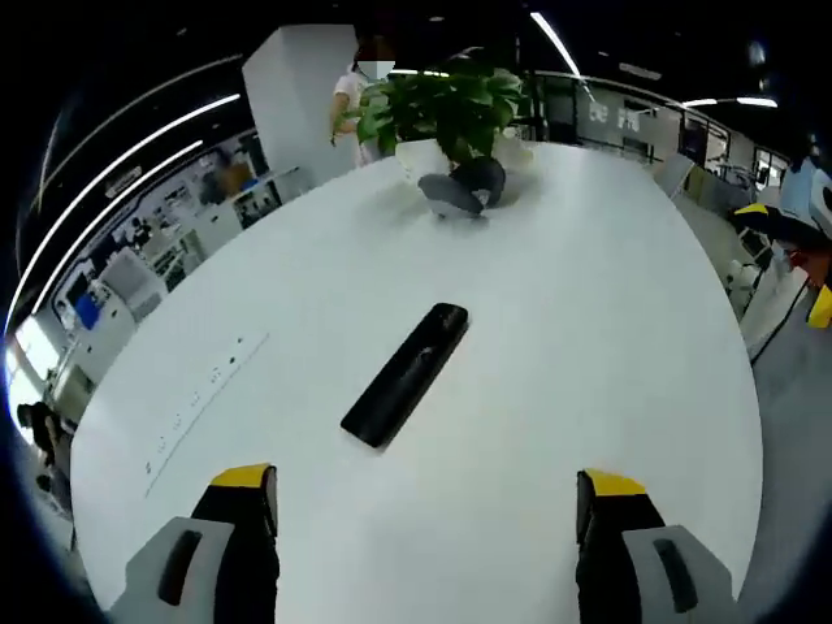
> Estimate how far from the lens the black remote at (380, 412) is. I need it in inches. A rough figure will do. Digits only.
8
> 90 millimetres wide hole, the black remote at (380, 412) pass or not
yes
